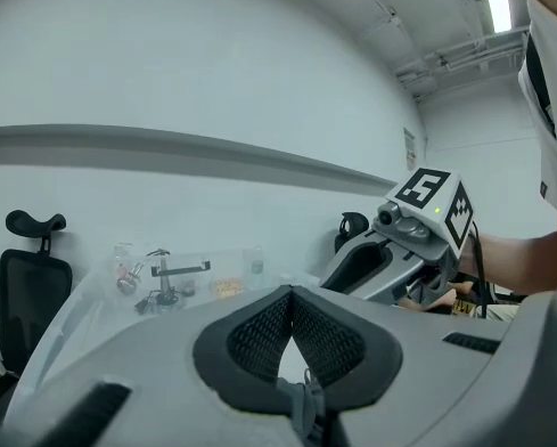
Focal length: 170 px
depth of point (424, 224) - 0.14 metres
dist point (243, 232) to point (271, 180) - 0.34 metres
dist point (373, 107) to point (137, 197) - 1.86 metres
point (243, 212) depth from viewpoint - 0.95 metres
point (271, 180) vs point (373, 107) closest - point (271, 180)
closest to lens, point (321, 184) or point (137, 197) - point (137, 197)
